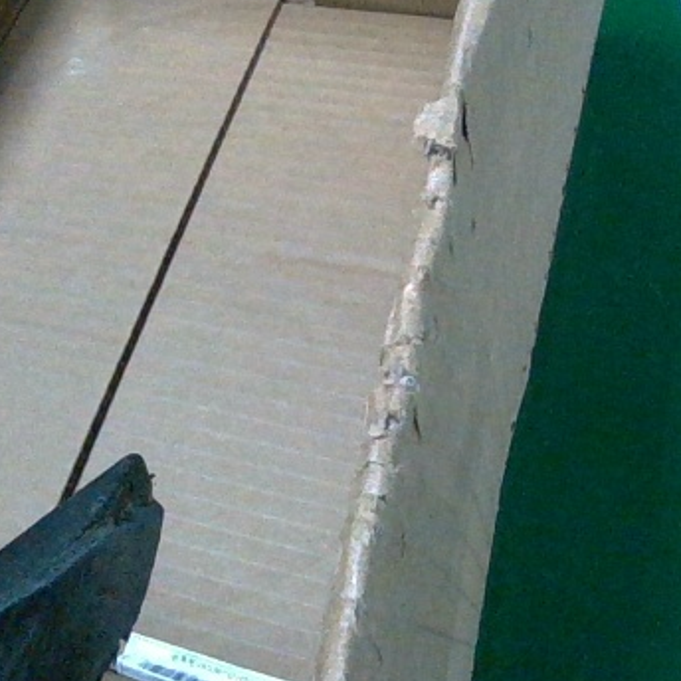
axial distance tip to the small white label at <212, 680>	8.2 cm.
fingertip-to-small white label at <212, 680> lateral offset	Left: 7.5 cm.
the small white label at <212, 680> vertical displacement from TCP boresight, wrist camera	Down: 16.1 cm.
